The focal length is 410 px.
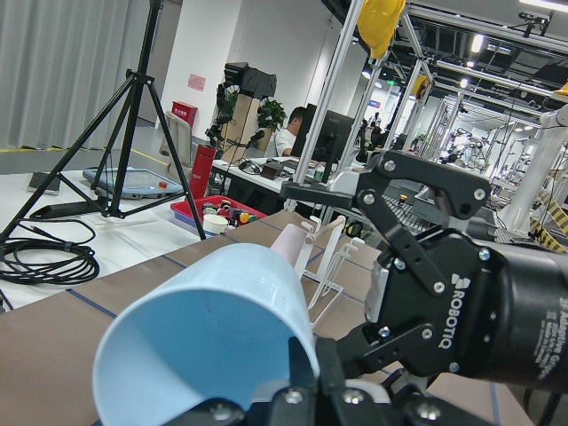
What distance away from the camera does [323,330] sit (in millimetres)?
816

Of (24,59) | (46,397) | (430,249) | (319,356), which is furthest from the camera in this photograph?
(24,59)

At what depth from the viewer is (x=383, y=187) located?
0.699 feet

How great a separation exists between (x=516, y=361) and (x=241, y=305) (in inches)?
5.39

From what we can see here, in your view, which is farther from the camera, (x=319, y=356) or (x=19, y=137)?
(x=19, y=137)

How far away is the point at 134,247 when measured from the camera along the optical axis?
3.508 ft

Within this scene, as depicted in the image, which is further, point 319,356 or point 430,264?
point 430,264

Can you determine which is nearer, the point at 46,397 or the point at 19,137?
the point at 46,397

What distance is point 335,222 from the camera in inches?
36.83

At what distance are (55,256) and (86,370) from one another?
46.1 centimetres

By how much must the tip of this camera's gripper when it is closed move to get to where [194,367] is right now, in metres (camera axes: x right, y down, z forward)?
(-0.052, 0.009, 0.018)

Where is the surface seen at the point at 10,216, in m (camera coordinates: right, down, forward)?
(-0.684, 0.003, 1.017)

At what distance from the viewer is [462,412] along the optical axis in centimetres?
10.6

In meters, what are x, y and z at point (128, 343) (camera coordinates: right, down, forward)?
(-0.056, 0.046, 0.146)

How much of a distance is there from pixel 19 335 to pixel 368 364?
1.746 feet

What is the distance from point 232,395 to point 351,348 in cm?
7.9

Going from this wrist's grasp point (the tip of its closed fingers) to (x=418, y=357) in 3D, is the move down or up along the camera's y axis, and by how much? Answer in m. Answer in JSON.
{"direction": "down", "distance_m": 0.020}

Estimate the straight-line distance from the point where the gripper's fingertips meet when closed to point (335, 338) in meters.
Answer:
0.675

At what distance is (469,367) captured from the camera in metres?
0.218

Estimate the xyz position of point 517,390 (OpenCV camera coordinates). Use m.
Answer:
(0.199, 0.151, 0.352)

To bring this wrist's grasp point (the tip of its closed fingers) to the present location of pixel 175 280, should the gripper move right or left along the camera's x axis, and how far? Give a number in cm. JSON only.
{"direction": "left", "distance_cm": 5.1}

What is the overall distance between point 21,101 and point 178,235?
127.48 inches

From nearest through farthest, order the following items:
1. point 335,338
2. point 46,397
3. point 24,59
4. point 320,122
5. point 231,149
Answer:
point 46,397, point 335,338, point 320,122, point 231,149, point 24,59

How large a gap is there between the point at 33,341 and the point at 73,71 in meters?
4.039

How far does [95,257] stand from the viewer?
3.152 feet

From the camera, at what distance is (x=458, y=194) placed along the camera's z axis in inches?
8.30

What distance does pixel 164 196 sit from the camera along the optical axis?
149.1 centimetres
